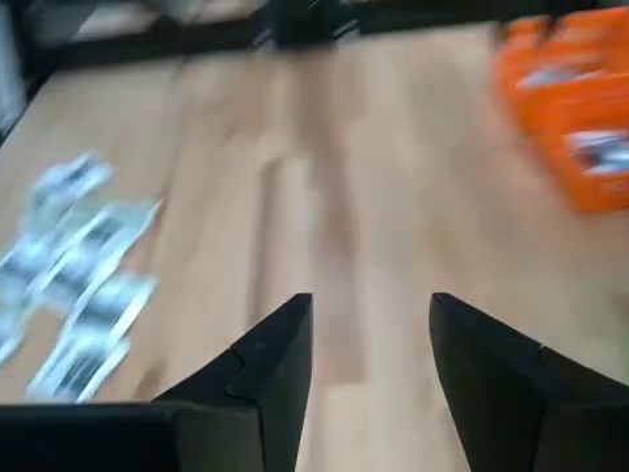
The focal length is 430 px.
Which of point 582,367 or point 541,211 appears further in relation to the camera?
point 541,211

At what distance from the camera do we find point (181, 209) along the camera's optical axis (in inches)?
15.91

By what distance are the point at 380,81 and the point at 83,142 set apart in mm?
347

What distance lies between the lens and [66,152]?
48.4cm

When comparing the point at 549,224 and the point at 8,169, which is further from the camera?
the point at 8,169

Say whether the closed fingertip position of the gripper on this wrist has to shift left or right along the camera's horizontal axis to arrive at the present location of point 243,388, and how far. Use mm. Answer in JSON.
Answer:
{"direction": "left", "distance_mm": 26}

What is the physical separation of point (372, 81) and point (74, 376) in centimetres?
41.0

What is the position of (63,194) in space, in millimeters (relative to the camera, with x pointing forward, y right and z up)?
(436, -251, 41)

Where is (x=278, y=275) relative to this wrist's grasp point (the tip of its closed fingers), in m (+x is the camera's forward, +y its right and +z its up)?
(0.234, -0.045, -0.014)

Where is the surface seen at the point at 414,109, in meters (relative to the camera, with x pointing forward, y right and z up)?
(0.449, 0.108, 0.135)

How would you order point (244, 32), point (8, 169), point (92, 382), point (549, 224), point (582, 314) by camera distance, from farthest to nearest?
point (244, 32), point (8, 169), point (549, 224), point (92, 382), point (582, 314)

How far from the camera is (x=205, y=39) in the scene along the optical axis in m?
0.568

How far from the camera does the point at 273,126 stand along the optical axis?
0.463 m

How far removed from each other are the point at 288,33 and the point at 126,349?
0.432 metres

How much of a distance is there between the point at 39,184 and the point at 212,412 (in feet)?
1.638

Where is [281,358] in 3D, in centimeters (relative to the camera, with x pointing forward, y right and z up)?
(7.0, -0.5, -2.0)

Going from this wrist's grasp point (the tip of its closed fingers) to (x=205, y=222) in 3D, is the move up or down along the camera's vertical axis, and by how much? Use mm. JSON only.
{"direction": "up", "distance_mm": 31}

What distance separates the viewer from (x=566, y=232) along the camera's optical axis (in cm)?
32.6

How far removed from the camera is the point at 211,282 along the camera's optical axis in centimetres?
34.7

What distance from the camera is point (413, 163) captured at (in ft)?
1.309

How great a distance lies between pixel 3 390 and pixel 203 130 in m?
0.297

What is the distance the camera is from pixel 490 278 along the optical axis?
0.312 m

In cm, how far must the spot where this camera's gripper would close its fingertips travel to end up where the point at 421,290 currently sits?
21.7

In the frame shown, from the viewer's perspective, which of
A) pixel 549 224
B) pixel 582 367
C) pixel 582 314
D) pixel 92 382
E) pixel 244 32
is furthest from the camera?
pixel 244 32

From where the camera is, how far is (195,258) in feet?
1.196

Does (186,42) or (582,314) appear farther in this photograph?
(186,42)

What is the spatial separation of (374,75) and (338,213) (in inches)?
8.51
